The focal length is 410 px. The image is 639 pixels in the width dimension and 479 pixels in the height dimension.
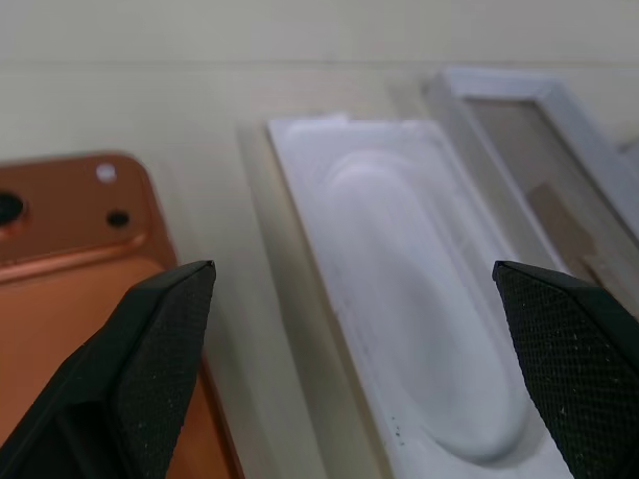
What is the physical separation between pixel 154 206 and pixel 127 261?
0.02 m

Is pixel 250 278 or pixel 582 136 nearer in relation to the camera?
pixel 250 278

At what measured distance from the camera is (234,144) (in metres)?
0.20

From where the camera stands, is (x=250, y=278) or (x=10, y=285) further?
(x=250, y=278)

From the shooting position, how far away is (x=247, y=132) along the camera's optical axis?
0.21 meters

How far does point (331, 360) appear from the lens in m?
0.15

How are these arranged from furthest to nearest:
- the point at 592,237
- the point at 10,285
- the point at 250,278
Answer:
the point at 592,237 → the point at 250,278 → the point at 10,285

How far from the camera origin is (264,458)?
13.1cm

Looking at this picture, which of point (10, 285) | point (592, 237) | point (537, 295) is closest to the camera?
point (537, 295)

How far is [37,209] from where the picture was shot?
127mm

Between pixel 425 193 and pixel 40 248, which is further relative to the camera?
pixel 425 193

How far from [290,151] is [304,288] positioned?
6.9 cm

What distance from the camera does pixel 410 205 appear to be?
0.659 ft

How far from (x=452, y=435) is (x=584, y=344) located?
9.5cm

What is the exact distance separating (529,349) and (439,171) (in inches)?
5.68

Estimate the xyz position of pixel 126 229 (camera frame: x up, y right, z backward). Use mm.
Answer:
(3, -63, -133)

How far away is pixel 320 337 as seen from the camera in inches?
6.12

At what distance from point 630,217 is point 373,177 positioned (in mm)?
166

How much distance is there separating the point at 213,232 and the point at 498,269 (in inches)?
4.36

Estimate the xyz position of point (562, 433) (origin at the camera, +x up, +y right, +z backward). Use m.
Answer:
(-0.036, 0.045, -0.076)

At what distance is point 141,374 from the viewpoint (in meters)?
0.06

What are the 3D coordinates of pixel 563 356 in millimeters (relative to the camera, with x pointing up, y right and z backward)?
(-21, 44, -74)

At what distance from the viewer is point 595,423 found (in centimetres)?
6.6
